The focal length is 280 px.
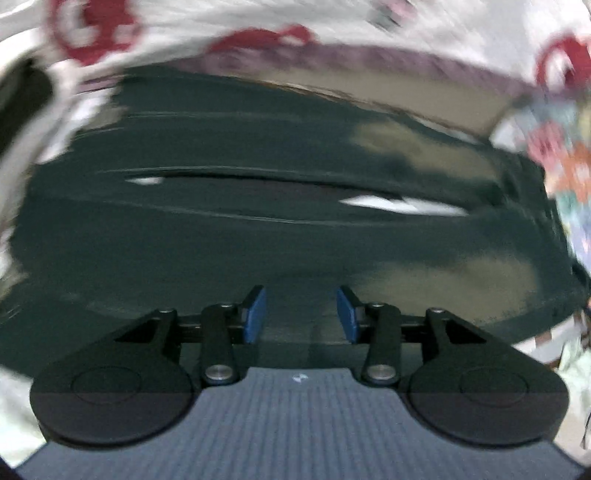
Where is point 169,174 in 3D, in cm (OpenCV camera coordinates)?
(-16.0, -6.6, 31.4)

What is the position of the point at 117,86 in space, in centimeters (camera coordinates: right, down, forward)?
(-33.7, -26.3, 38.4)

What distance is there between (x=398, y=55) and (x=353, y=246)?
0.351m

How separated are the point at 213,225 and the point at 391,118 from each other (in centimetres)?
39.4

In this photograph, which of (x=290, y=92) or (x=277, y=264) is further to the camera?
(x=290, y=92)

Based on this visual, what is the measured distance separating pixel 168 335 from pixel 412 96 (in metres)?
0.558

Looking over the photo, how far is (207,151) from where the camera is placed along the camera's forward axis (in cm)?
34.4

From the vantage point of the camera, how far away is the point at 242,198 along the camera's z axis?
0.325m

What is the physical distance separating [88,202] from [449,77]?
0.612 metres

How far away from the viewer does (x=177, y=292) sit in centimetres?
24.3

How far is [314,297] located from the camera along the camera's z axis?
0.894ft

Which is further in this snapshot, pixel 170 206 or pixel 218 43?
pixel 218 43

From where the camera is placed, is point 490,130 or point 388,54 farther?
point 490,130

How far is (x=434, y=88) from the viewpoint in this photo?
443 mm

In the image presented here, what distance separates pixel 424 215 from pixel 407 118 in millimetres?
257

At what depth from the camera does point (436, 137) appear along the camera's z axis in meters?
0.491

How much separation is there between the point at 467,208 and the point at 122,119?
1.891 ft

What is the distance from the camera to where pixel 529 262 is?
0.376 meters

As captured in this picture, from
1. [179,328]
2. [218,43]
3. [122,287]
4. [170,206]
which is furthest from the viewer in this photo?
[218,43]

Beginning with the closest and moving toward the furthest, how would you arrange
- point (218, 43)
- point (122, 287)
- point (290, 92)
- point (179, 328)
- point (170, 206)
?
1. point (179, 328)
2. point (122, 287)
3. point (170, 206)
4. point (218, 43)
5. point (290, 92)

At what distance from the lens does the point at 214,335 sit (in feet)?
0.261

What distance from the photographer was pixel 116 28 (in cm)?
31.3

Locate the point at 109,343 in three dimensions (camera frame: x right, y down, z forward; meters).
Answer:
(-0.055, 0.033, 0.061)
